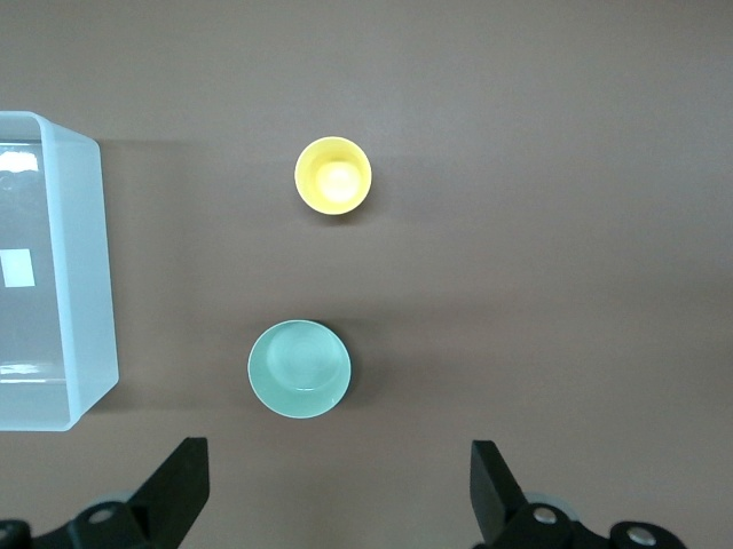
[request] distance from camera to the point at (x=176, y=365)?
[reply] 0.563 metres
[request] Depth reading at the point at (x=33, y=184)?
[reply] 0.523 metres
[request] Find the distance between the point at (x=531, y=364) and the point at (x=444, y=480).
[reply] 0.196 metres
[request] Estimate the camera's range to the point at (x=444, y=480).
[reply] 0.592 metres
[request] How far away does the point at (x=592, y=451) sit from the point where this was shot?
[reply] 0.587 metres
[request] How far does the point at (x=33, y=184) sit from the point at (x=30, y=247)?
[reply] 0.076 metres
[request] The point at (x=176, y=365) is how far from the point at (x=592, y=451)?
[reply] 0.556 metres
